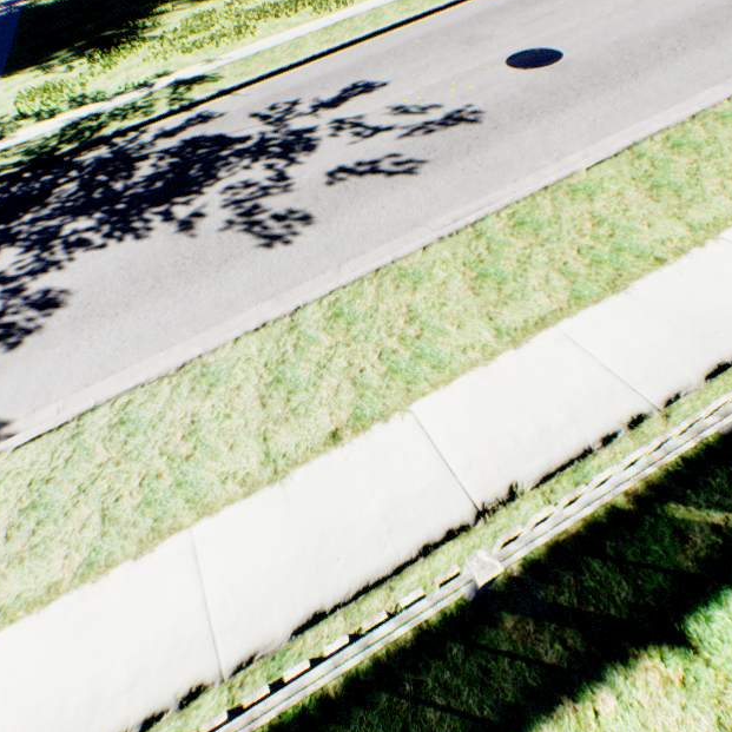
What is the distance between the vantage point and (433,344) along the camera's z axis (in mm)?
4025

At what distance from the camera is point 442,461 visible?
3.29 meters

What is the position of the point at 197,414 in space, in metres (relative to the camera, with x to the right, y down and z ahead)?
(-1.81, 0.52, 4.04)

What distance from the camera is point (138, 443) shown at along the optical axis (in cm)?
395

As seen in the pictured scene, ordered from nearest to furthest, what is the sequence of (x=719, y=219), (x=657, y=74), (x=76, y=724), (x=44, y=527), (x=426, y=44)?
(x=76, y=724), (x=44, y=527), (x=719, y=219), (x=657, y=74), (x=426, y=44)

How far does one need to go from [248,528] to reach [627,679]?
113 inches

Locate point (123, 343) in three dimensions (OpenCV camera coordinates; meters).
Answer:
(-3.27, -0.30, 5.08)

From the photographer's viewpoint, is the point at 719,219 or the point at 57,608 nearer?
the point at 57,608

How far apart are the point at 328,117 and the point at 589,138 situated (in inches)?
203

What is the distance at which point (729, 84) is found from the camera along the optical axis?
616cm

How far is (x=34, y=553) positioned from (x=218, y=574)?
1870 mm

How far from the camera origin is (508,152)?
20.1 ft

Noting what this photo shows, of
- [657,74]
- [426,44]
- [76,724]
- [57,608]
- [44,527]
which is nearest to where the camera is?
[76,724]

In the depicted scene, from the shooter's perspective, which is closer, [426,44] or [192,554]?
[192,554]

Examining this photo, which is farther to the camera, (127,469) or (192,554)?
(127,469)

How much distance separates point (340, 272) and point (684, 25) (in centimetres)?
920

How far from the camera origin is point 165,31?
16318 mm

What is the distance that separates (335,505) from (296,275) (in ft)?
10.8

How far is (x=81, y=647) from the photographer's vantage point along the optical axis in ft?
9.64

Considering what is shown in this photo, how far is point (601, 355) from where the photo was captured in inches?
142

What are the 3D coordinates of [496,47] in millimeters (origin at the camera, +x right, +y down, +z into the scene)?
(3022, -7337, 8723)

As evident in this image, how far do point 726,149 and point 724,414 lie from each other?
16.8 feet

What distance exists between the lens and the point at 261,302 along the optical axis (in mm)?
5082
